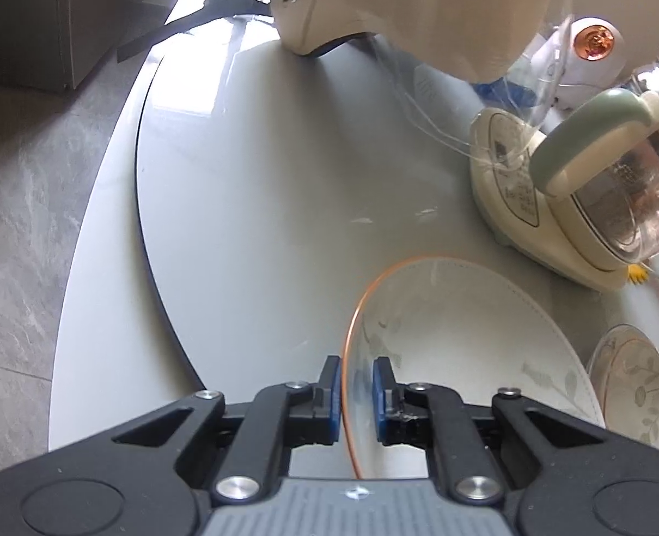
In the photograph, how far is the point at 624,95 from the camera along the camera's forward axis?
8.87 inches

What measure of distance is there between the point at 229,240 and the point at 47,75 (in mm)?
1237

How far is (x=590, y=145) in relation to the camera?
25.6cm

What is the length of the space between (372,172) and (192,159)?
131 millimetres

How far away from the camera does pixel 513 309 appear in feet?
0.712

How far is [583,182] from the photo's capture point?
0.287m

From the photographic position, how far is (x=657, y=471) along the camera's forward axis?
49mm

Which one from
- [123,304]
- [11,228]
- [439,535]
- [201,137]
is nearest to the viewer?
[439,535]

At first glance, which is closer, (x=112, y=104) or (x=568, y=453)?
(x=568, y=453)

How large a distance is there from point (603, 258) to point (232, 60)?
36.9cm

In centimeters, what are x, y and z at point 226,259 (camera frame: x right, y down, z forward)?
(-6.0, -0.5, 23.2)

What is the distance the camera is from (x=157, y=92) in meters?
0.259

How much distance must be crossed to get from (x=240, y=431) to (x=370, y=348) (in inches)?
4.29

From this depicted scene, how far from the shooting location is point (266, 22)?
32.7 centimetres

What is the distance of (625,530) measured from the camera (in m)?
0.039

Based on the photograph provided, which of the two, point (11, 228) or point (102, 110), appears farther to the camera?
point (102, 110)

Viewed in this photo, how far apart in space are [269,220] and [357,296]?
2.82 inches

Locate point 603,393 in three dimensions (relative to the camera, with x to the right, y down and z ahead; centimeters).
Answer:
(22.3, 10.3, 26.9)

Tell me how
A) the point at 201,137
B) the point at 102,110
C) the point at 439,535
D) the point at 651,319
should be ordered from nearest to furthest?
the point at 439,535 < the point at 201,137 < the point at 651,319 < the point at 102,110

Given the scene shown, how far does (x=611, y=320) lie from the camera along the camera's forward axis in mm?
374

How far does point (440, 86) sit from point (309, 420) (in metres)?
0.405

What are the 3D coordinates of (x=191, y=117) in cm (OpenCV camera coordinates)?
(-9.7, -10.4, 26.0)

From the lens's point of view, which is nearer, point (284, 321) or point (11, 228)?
point (284, 321)
